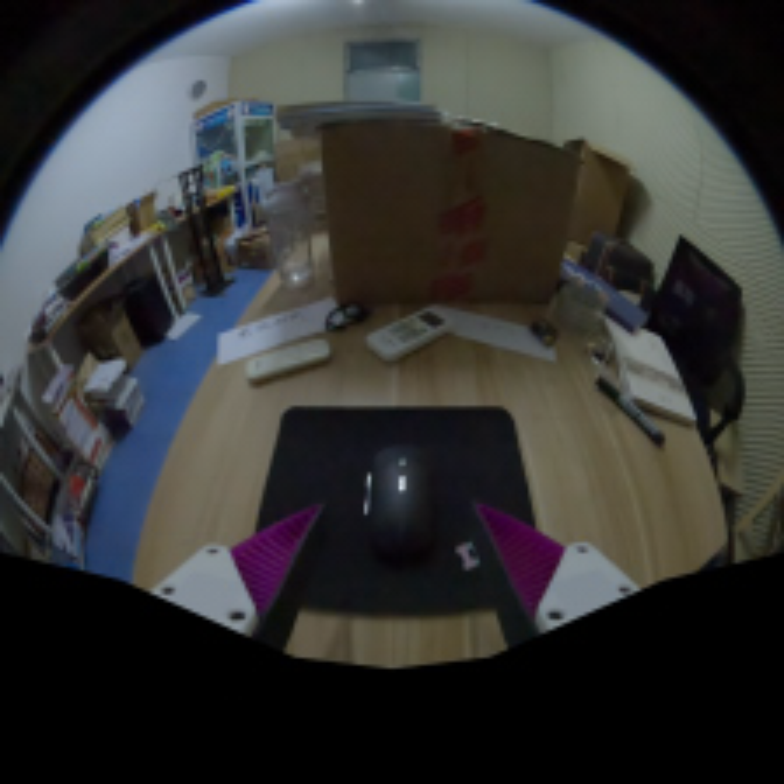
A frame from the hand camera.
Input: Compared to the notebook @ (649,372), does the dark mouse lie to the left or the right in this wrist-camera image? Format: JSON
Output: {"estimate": "left"}
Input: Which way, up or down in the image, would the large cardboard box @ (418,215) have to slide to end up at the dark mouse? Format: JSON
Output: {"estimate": "down"}
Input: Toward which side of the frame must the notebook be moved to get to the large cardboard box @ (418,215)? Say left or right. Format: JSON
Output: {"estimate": "left"}
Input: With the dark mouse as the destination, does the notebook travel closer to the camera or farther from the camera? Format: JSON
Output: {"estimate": "closer"}
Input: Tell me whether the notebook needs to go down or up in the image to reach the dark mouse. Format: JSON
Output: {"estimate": "down"}
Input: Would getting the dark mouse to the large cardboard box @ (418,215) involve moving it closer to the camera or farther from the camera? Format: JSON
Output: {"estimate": "farther"}
